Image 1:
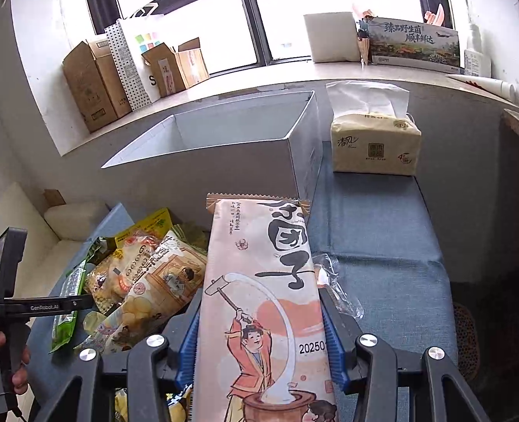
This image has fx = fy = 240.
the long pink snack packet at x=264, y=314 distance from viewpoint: 9.2 cm
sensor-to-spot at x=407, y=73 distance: 40.3 cm
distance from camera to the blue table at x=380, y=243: 23.3 cm
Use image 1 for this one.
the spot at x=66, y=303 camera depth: 18.6 cm
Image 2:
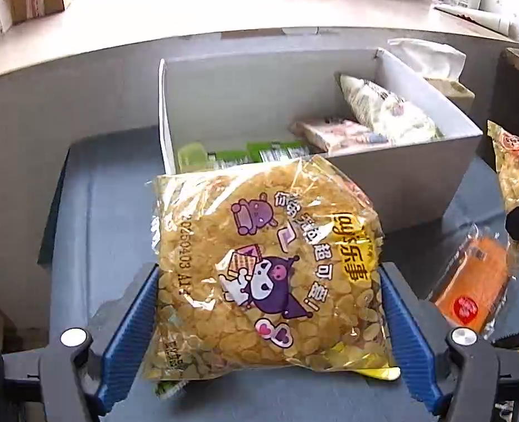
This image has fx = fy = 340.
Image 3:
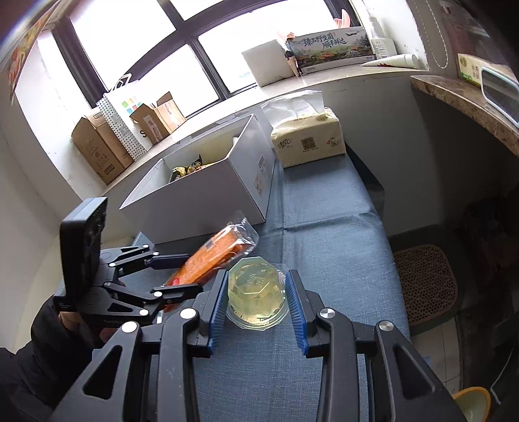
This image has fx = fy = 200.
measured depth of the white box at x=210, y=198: 28.9 cm
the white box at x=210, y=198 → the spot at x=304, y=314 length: 24.4 cm
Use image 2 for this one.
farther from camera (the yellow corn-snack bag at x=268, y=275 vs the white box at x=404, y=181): the white box
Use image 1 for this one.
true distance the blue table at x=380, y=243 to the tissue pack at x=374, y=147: 15.0 cm
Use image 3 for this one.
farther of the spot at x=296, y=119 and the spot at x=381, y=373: the spot at x=296, y=119
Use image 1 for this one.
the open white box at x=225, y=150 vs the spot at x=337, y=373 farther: the open white box at x=225, y=150
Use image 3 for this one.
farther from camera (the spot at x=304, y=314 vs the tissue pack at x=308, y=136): the tissue pack at x=308, y=136
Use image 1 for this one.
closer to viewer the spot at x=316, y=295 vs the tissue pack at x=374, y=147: the spot at x=316, y=295
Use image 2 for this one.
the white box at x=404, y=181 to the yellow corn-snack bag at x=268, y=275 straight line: 21.8 cm
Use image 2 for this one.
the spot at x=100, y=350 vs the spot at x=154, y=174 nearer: the spot at x=100, y=350
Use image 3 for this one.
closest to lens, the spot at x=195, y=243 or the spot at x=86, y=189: the spot at x=195, y=243
